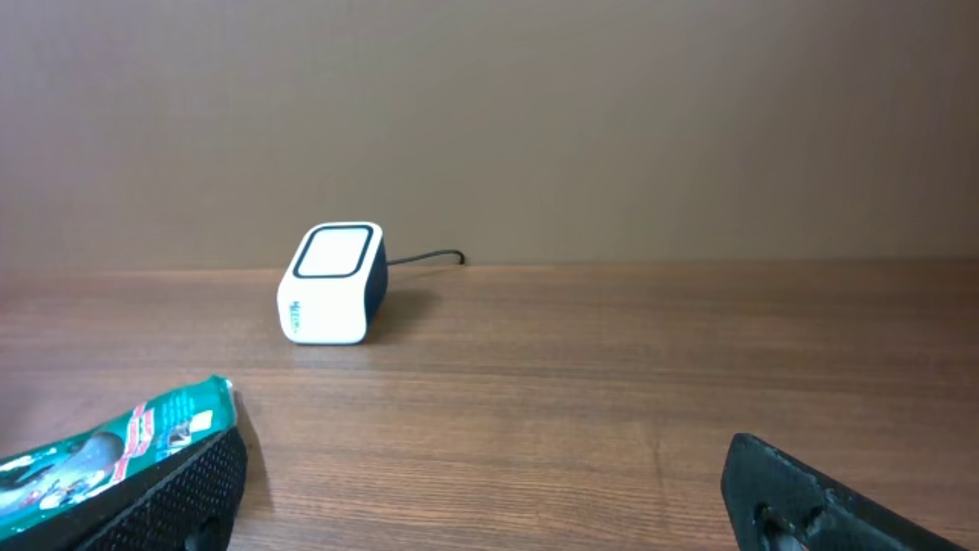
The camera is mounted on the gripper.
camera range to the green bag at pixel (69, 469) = 32.5 cm
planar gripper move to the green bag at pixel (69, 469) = 27.6 cm to the left; 18.1 cm down
